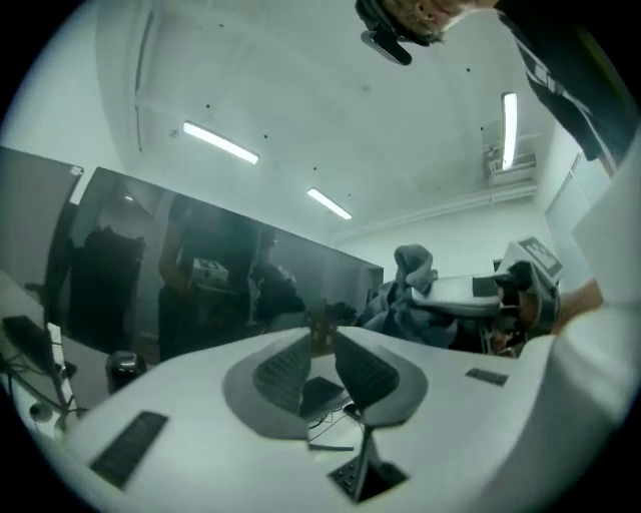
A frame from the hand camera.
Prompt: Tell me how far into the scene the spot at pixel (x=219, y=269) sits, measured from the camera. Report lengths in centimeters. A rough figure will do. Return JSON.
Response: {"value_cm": 17}

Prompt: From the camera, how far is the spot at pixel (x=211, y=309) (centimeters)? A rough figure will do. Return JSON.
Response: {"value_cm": 16}

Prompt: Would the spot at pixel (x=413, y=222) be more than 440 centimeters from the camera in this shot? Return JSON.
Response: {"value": false}

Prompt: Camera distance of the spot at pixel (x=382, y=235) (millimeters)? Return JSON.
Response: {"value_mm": 3579}

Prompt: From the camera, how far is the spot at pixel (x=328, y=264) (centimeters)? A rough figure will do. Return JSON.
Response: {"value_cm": 29}

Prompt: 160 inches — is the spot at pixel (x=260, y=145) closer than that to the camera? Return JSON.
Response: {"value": true}

